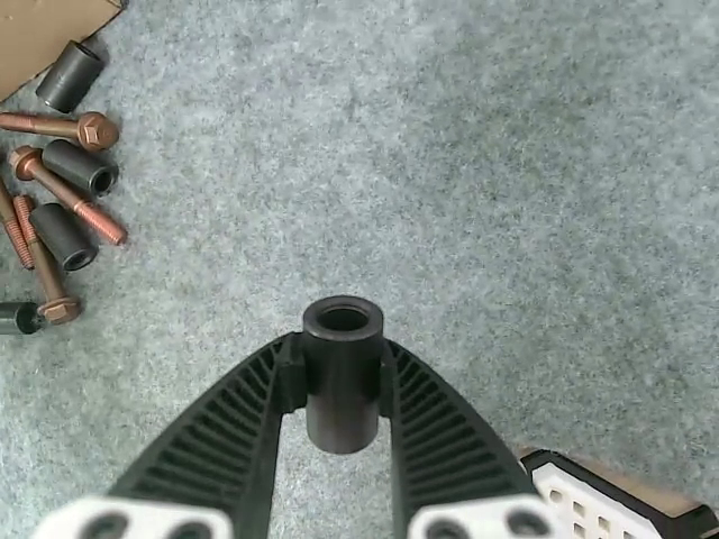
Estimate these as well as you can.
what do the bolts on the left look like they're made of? metal with a coppery finish
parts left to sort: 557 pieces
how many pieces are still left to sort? 557 pieces
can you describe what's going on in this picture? a gripper with two ribbed black fingers is holding a dark hollow cylinder over a mottled grey-green surface. more dark cylinders and some copper-colored bolts are scattered at the left, near a piece of brown material in the top corner. part of a white object with square holes and a black edge shows at the bottom right.
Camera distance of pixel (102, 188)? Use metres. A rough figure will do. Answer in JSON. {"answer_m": 0.27}
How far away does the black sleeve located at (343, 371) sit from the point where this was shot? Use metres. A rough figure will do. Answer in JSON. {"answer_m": 0.12}
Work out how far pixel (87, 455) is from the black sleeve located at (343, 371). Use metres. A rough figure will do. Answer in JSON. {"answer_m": 0.23}
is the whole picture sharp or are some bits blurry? mostly clear, but the closest gripper parts are blurry
